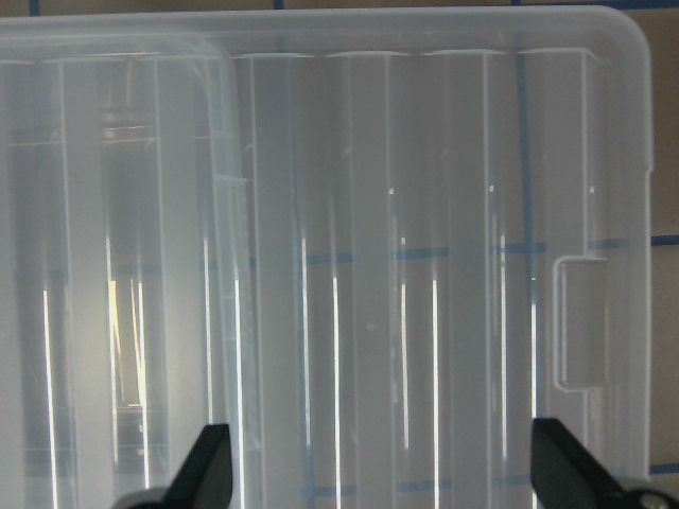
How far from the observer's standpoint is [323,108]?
1.584 feet

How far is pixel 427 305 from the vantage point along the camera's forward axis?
494 mm

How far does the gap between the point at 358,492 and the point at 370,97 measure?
15.62 inches

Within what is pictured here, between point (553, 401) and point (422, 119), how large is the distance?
1.024 feet

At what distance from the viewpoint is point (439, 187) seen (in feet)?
1.599

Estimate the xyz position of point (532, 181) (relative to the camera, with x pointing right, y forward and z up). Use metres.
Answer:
(0.188, 0.488, 0.072)

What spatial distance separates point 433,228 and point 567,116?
171 millimetres

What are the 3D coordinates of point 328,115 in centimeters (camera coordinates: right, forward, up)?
(-1.3, 48.3, 13.7)

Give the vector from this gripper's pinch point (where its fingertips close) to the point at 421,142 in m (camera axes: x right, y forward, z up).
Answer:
(0.067, 0.325, 0.168)

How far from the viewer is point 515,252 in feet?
1.611

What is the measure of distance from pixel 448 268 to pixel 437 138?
5.09 inches

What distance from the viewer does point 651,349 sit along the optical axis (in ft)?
1.629

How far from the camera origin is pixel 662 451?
50.1cm

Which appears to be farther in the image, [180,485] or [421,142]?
[421,142]

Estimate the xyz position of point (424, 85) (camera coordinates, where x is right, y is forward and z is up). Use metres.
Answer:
(0.081, 0.482, 0.165)

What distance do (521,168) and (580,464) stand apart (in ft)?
1.351

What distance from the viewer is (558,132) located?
1.591ft

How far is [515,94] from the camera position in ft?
1.585

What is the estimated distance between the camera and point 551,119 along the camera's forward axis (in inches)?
19.07

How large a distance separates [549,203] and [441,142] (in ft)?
0.401

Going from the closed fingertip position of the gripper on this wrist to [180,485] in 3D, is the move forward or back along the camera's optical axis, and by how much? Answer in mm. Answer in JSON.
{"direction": "back", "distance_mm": 48}
